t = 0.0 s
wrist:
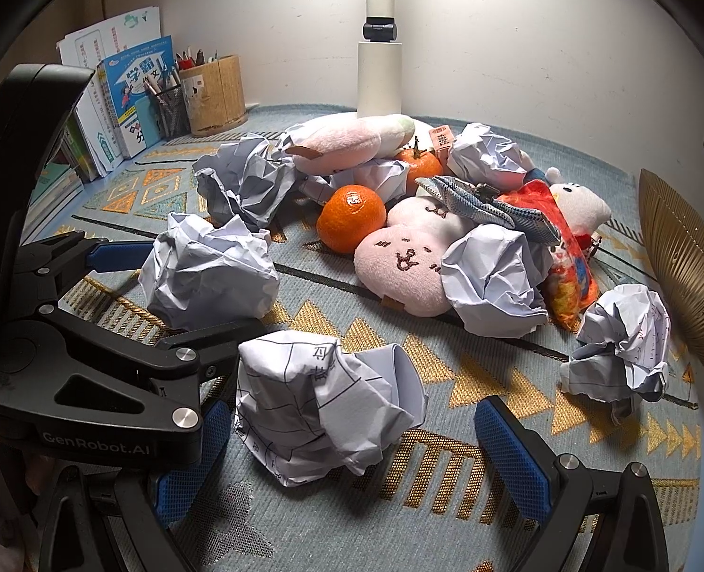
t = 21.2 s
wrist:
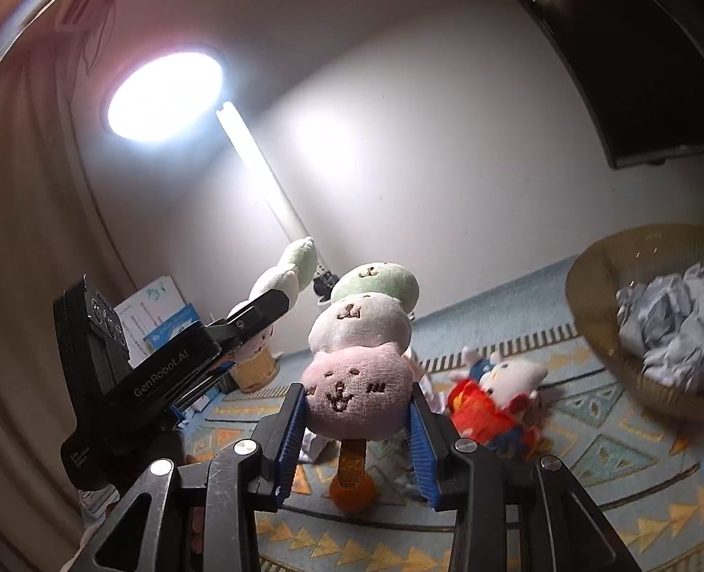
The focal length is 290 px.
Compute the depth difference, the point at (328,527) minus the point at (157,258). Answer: -0.442 meters
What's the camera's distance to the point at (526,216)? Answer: 0.316 meters
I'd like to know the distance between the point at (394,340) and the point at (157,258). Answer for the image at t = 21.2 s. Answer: 0.730 meters
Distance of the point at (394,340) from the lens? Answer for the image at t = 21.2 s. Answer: 0.129 meters
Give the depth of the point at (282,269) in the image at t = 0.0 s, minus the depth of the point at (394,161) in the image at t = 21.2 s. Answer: -0.190 meters
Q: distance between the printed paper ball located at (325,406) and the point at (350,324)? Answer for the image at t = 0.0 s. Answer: 0.075 meters
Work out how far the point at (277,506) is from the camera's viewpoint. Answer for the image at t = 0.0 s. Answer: 0.084 meters
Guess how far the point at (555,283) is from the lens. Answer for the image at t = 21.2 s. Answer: 0.316 meters
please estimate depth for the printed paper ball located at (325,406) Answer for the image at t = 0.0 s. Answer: 0.066 meters
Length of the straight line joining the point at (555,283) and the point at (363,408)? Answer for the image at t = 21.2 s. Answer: 0.344 meters
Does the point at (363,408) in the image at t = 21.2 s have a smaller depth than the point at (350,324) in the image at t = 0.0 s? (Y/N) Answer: Y
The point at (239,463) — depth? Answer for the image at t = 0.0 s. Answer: 0.094 meters
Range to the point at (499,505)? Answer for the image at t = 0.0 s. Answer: 0.079 meters
